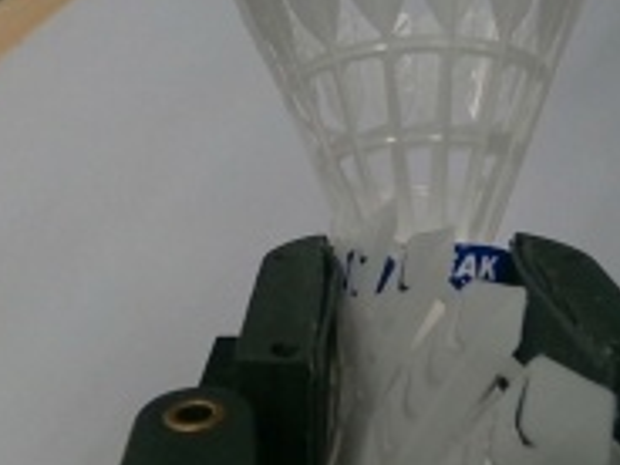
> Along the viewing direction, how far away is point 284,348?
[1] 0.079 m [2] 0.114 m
[1]
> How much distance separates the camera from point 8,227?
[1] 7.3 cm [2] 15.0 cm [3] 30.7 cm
[3]
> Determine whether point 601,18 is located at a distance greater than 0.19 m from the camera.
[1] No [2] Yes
[2]
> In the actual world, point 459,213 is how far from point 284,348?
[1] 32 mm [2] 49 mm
[1]
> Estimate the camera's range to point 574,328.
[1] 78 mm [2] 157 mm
[1]
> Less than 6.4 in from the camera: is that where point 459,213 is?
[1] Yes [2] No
[1]
